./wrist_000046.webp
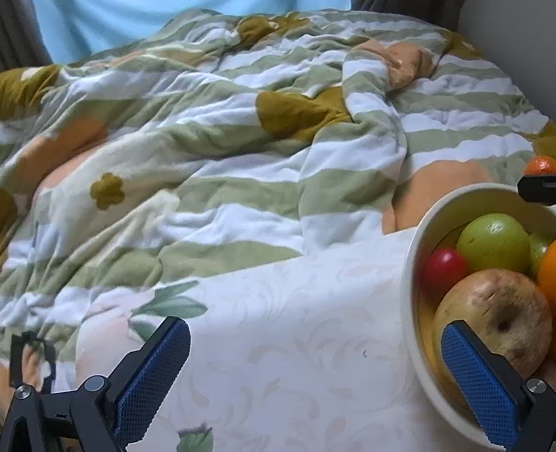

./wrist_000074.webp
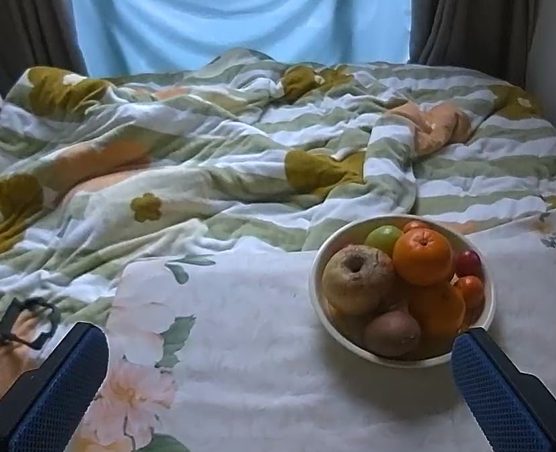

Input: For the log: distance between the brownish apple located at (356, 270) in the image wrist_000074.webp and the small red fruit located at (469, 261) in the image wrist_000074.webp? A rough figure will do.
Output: Straight line: 13 cm.
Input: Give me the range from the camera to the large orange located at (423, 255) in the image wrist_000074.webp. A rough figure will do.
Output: The camera is 36 cm from the large orange located at (423, 255) in the image wrist_000074.webp.
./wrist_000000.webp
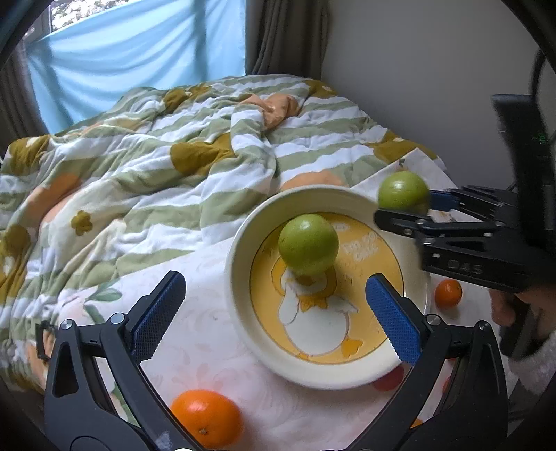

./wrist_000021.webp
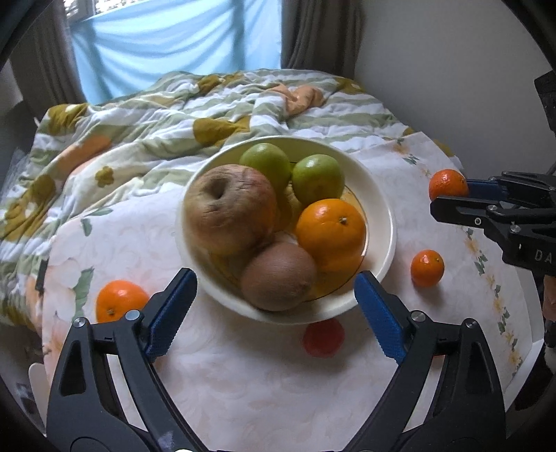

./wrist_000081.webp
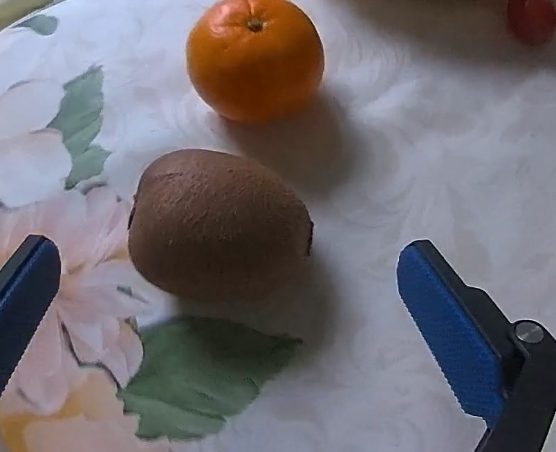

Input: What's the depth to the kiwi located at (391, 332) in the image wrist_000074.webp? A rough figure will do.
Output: I'd say 34 cm.
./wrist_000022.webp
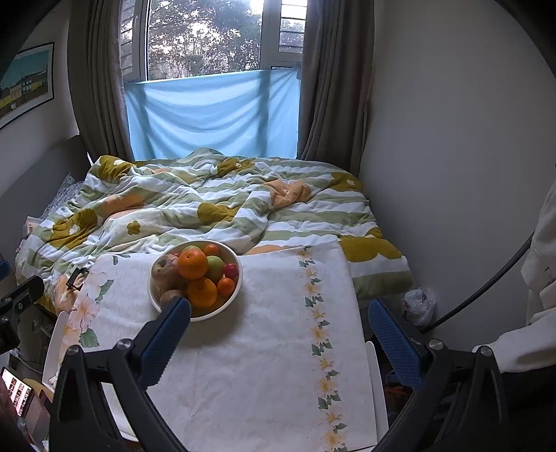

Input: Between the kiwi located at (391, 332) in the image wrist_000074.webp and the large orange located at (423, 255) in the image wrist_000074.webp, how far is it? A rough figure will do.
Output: My estimate is 8 cm.
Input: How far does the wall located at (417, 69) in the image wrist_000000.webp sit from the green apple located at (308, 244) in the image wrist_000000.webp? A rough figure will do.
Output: About 91 cm apart.
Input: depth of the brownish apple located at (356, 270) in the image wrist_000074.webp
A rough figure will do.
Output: Roughly 39 cm.
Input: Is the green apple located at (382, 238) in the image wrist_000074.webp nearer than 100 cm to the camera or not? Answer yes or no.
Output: yes
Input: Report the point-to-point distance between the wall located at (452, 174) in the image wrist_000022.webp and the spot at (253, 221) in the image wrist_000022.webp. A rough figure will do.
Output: 77 cm or so.
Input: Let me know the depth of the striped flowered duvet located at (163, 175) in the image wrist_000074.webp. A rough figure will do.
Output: Looks like 86 cm.
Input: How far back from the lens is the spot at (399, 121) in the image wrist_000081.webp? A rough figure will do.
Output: Maybe 18 cm.
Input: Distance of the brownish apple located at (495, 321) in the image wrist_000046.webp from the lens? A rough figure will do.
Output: Roughly 11 cm.
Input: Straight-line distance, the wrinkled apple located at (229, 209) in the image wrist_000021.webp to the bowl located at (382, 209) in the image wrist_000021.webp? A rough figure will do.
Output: That's roughly 14 cm.
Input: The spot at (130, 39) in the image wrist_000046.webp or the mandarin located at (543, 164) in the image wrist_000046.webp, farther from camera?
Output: The more distant is the spot at (130, 39) in the image wrist_000046.webp.
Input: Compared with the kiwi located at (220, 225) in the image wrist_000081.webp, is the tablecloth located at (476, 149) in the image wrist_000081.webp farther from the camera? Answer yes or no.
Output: yes
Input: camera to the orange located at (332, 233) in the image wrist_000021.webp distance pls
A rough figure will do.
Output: I'd say 15 cm.
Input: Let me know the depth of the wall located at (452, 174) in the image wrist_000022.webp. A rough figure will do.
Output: It's roughly 55 cm from the lens.
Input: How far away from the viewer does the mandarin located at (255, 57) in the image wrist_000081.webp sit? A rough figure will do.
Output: About 15 cm.
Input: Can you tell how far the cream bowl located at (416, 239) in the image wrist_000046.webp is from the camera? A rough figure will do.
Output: Somewhere near 17 cm.
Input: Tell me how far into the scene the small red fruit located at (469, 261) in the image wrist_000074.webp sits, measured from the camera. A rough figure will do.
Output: Roughly 41 cm.
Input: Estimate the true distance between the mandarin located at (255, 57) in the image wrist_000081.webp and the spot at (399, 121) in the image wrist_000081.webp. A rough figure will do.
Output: About 7 cm, straight-line.
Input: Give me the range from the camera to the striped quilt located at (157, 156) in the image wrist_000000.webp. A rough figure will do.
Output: It's 48 cm away.
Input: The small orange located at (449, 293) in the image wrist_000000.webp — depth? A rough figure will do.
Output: 17 cm or so.
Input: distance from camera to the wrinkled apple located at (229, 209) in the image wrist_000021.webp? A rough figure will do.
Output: It's about 14 cm away.
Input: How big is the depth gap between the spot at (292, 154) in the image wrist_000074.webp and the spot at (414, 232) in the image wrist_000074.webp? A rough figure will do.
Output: Roughly 48 cm farther from the camera.
